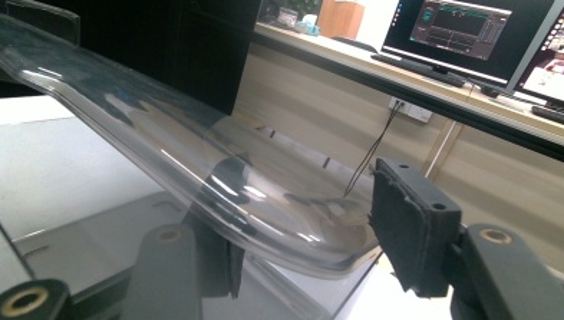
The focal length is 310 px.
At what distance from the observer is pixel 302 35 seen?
1.70 meters

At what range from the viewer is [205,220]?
0.08 meters

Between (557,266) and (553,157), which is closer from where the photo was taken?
(553,157)

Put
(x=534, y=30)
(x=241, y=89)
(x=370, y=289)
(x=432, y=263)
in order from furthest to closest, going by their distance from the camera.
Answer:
(x=241, y=89), (x=534, y=30), (x=370, y=289), (x=432, y=263)

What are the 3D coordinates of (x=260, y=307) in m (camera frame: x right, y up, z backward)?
(-0.017, -0.116, -0.243)

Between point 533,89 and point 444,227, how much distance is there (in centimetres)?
163.3

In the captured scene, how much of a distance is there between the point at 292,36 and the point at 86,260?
1342 mm

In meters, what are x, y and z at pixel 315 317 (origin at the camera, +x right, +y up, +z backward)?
(0.026, -0.126, -0.247)

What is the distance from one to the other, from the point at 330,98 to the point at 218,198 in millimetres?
1443

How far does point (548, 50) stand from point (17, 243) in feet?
5.58

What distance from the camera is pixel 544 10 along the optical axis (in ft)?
4.03

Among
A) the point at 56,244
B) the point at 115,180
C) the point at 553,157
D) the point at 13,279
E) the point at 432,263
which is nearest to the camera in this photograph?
the point at 432,263

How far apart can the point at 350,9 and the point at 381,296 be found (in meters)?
3.72

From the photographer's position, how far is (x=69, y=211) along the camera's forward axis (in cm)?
28.2

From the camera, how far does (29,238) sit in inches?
9.73

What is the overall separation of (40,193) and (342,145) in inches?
52.09

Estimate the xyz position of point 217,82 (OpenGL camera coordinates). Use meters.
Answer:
(-0.284, 0.342, -1.376)

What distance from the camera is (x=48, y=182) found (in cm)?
30.9

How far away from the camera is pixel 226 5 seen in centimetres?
123.6

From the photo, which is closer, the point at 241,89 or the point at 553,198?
the point at 553,198

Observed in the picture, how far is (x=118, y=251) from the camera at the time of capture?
0.26 m

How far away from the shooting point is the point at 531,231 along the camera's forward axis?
3.891 feet
